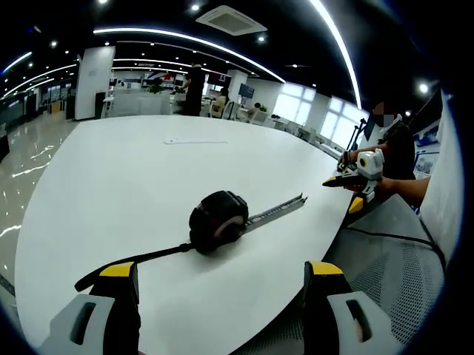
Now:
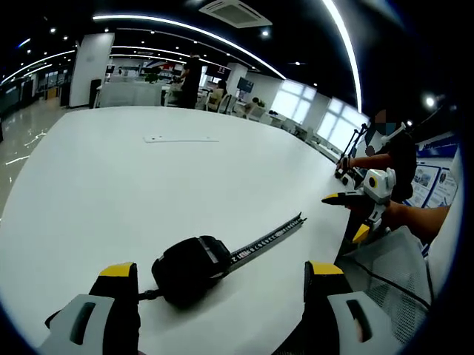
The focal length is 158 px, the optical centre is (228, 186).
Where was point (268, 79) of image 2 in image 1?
[268, 84]
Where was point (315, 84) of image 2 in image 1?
[314, 85]
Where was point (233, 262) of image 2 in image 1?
[249, 224]
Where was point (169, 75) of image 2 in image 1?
[170, 85]
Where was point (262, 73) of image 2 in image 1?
[262, 78]
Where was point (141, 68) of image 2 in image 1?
[142, 80]
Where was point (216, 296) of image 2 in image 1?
[237, 249]
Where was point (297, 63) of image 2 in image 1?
[294, 65]
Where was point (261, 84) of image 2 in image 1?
[261, 89]
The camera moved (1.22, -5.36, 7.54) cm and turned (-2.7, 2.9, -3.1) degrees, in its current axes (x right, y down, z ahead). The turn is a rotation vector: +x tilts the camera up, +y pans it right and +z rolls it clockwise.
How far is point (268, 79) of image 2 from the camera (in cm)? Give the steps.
Match in image 1: (268, 84)
Lens distortion: too large to triangulate
Depth ≈ 575.1 cm
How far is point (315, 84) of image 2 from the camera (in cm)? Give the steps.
Match in image 1: (314, 85)
Lens distortion: too large to triangulate
Depth ≈ 444.7 cm
